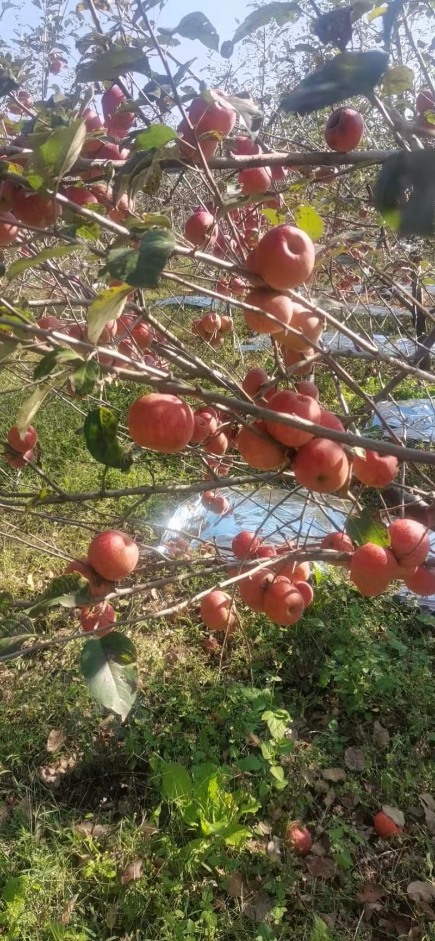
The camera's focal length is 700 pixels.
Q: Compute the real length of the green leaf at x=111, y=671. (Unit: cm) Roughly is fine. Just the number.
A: 10
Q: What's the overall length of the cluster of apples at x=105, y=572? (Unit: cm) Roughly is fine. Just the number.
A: 16
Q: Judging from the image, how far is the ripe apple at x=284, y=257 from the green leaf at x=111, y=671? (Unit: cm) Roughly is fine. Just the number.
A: 52
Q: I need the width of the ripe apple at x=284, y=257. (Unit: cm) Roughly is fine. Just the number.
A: 7
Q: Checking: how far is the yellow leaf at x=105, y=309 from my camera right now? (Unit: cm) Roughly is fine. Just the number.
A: 71
